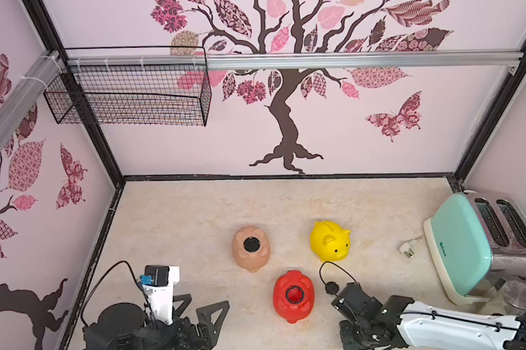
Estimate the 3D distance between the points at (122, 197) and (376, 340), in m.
0.927
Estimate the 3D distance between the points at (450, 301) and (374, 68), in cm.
65.8
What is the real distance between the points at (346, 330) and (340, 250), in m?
0.233
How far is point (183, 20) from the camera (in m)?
0.880
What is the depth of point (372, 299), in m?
0.703
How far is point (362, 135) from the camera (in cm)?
117.5
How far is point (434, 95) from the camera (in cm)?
107.1
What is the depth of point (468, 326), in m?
0.521
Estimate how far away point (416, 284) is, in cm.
98.3
